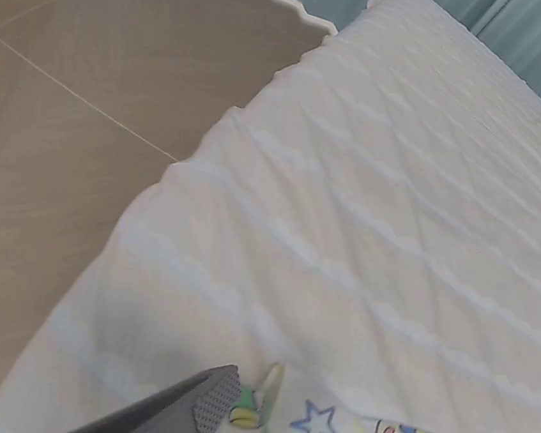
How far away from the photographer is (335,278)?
0.829ft

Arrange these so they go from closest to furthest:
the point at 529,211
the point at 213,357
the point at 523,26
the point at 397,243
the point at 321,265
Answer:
the point at 213,357 < the point at 321,265 < the point at 397,243 < the point at 529,211 < the point at 523,26

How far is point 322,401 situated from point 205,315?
0.09 m

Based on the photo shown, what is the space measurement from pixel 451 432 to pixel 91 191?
2.407 feet

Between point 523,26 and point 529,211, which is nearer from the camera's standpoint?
point 529,211

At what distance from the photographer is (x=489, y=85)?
665 millimetres

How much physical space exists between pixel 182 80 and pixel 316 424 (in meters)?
0.95

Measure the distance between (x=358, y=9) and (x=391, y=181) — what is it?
1318 millimetres

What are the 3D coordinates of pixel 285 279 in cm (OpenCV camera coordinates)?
(1.0, 4.5, 24.1)

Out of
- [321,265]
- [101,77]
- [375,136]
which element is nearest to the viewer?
[321,265]

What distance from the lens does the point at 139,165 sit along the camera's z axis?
762 millimetres

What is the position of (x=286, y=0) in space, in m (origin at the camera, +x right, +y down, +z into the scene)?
(0.013, -0.997, 1.413)

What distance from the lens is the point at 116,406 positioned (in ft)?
0.56

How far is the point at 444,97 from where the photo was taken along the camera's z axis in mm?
510

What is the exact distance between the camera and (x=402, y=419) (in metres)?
0.20

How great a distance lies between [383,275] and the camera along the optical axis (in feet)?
0.88

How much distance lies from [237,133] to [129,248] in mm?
145

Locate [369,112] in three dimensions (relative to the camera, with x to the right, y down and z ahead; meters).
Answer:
(0.119, -0.133, 0.395)

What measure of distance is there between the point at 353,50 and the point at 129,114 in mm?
582

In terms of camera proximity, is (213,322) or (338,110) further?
(338,110)

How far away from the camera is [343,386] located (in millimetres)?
207

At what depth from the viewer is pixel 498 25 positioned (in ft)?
3.26
